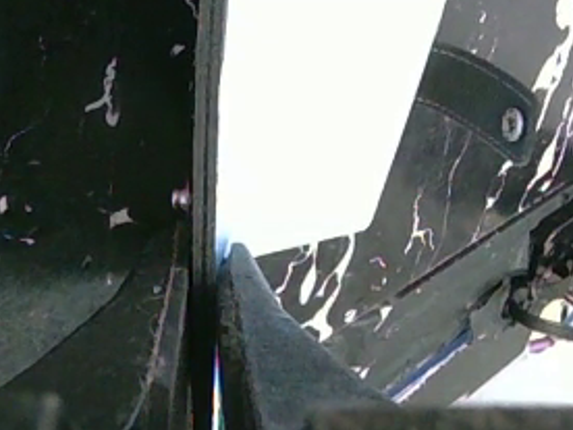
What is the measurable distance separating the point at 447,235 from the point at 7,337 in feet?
0.69

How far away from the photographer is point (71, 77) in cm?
16.0

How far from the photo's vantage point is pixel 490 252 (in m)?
0.40

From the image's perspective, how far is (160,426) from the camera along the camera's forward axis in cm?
6.9

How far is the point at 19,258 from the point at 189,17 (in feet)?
0.21

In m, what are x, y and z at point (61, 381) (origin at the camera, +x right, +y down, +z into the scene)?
(-0.023, 0.017, 0.081)

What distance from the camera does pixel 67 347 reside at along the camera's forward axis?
0.09 metres

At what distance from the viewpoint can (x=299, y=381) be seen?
0.276ft

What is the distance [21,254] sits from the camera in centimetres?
17.5

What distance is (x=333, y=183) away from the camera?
0.23 metres

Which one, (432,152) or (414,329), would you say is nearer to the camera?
(432,152)

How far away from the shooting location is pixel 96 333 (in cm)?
9.7

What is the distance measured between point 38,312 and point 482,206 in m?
0.22

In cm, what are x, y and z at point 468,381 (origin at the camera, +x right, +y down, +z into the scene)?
(9.9, 9.1, 47.0)

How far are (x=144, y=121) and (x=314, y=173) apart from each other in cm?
5.4

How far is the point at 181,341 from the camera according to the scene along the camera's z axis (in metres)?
0.10

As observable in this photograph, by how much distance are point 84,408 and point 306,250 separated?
19.4 centimetres

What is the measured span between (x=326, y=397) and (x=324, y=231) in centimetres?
15.8

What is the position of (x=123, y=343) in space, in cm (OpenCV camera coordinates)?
(-1.9, 1.5, 9.3)
